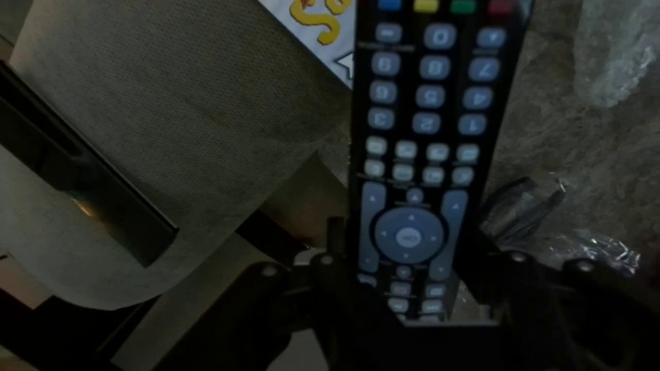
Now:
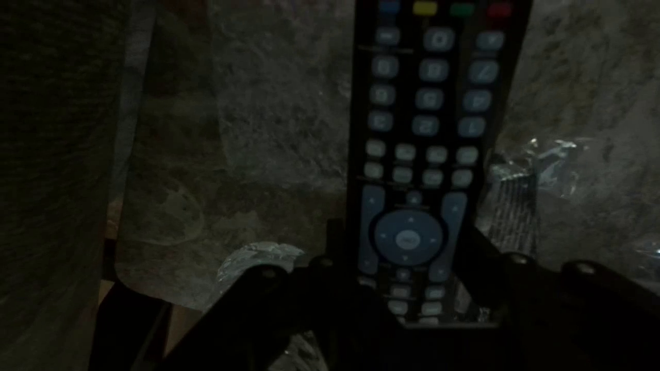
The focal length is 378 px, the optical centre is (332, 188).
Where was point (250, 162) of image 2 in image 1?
hidden
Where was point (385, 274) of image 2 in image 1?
moved
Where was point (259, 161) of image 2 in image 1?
hidden
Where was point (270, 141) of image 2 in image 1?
hidden
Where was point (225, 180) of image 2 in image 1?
hidden
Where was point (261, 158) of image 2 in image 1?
hidden
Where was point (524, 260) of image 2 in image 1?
on the gripper
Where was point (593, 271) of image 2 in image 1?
on the gripper
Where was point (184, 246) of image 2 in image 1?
hidden
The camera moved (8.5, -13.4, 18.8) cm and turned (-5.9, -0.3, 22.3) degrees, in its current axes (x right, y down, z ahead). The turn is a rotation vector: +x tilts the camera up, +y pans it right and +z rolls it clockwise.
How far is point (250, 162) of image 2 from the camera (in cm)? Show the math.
Same point in image 1: hidden, so can't triangulate
Estimated depth ≈ 19.2 cm
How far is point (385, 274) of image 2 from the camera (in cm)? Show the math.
Same point in image 1: it moved, so can't triangulate
Estimated depth ≈ 15.5 cm
